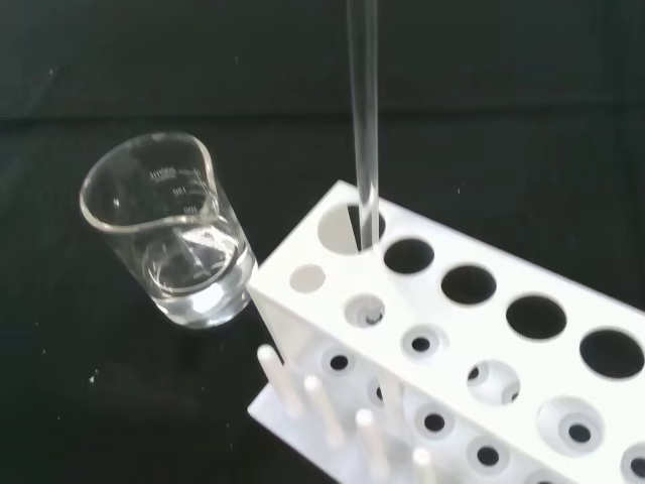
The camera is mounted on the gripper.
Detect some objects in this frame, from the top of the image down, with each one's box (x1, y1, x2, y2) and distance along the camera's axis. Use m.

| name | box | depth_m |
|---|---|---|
| glass beaker | [80, 132, 257, 328] | 0.355 |
| white test tube rack | [248, 183, 645, 484] | 0.311 |

